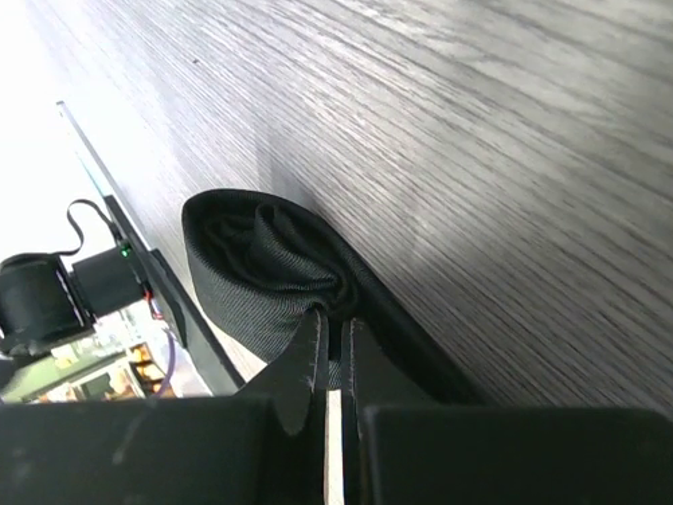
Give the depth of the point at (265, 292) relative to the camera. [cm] 14.7
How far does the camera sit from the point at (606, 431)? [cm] 3.3
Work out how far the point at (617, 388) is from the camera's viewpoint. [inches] 3.3
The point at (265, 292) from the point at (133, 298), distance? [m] 0.436
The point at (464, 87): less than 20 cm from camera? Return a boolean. True
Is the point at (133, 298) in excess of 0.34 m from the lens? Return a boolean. True
